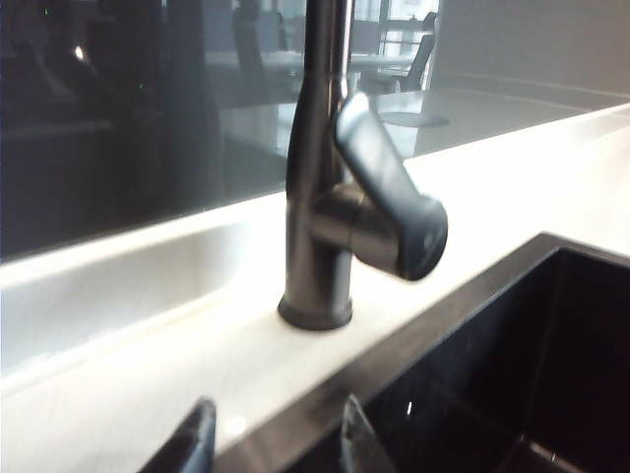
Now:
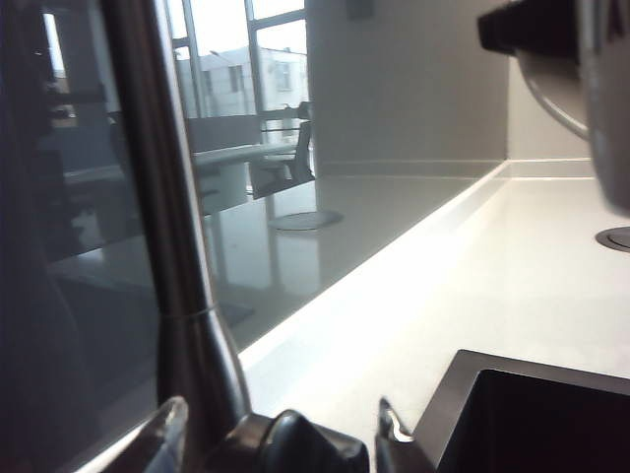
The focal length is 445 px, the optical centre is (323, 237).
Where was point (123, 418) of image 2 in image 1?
[248, 186]
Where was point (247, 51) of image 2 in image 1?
out of view
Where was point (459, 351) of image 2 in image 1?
[541, 233]
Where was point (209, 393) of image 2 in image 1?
[330, 147]
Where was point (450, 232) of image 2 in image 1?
[561, 150]
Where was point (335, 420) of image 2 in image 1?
hidden
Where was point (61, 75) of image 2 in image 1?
out of view
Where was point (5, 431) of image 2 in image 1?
[170, 153]
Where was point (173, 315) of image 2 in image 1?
[314, 74]
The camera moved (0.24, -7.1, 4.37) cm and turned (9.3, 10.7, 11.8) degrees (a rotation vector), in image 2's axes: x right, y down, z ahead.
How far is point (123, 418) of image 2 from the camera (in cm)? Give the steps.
Match in image 1: (248, 186)
Lens distortion: small
Without the rotation = (248, 186) rotated by (-9.3, -10.7, -11.8) degrees = (158, 283)
Disparity in y = 283 - 418 = -135 px
Pixels from centre = 283 - 237 = 46 px
Depth = (focal length × move down - pixels from centre × move ahead) / disparity = (445 × (-7.1) - 46 × 4.37) / (-135) = (-3159.5 - 201.02) / (-135) = -3360.52 / (-135) = 24.9 cm
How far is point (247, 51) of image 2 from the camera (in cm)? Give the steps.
Match in image 1: out of view, so can't triangulate
Estimated depth ≈ 34.1 cm
